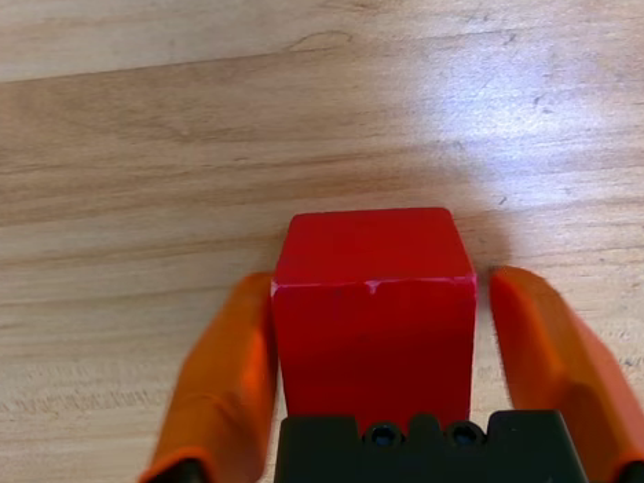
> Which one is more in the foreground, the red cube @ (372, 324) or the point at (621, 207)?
The red cube @ (372, 324) is closer.
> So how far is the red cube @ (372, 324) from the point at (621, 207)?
About 7.7 cm.
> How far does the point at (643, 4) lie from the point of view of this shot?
11.6 cm.
